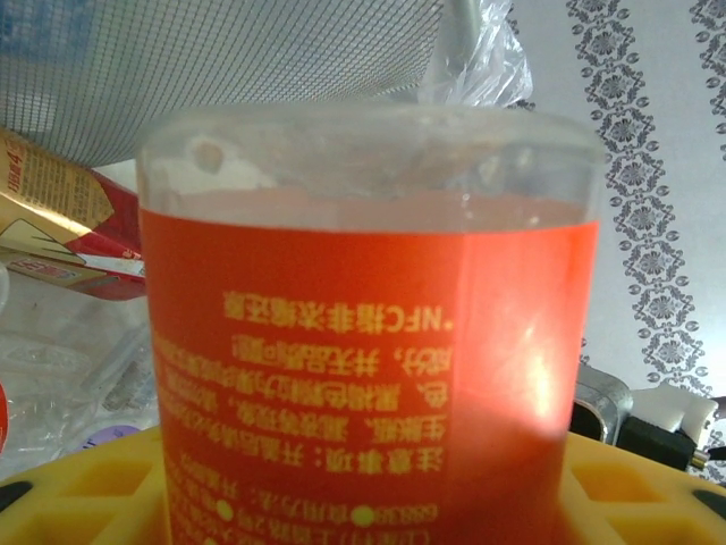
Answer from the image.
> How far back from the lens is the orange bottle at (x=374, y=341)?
52 mm
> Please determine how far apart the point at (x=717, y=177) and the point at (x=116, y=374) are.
698 mm
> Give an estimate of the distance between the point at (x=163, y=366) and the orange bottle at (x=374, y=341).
32 mm
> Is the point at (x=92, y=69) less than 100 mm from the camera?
No
